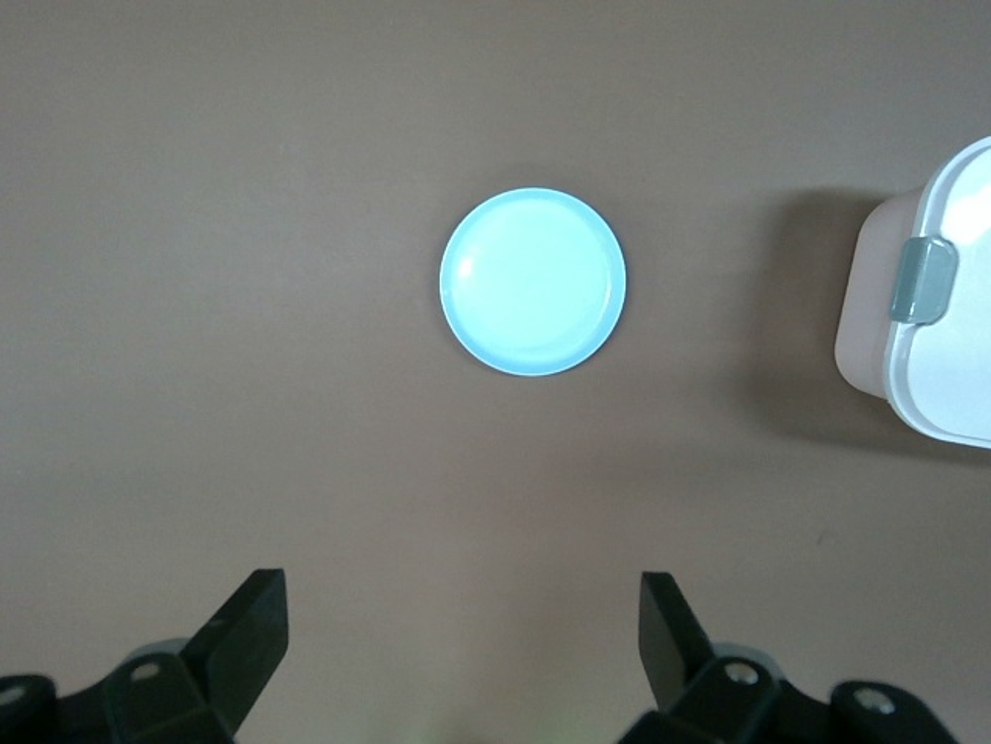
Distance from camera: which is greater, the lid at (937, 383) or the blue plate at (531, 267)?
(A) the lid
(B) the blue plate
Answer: B
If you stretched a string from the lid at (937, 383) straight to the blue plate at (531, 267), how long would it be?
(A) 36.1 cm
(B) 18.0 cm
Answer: A
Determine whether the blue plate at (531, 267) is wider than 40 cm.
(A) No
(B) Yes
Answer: A
